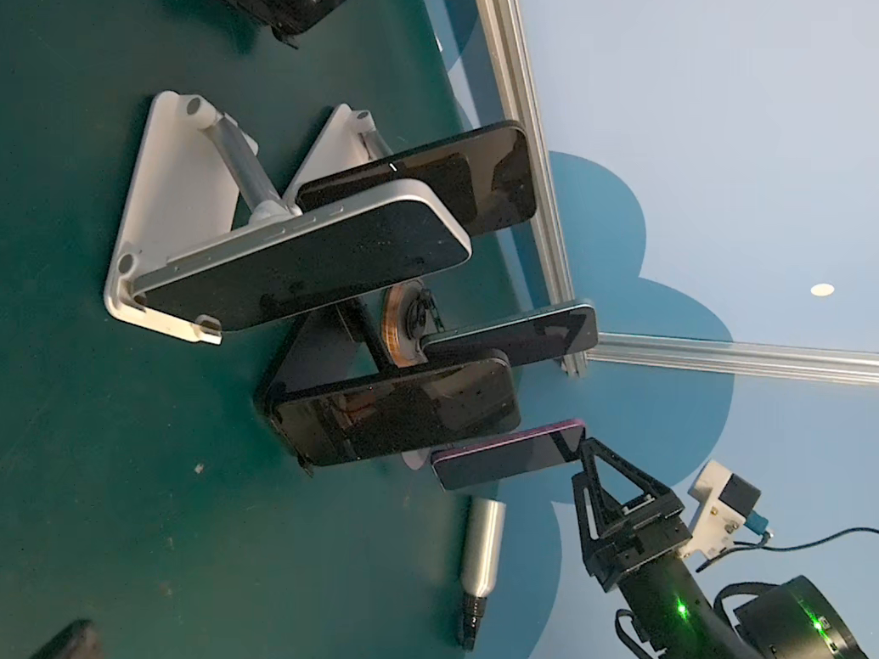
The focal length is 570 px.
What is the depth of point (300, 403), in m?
0.354
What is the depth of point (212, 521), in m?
0.337
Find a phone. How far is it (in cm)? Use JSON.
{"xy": [485, 462], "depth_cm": 54.7}
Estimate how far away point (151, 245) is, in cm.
27.5
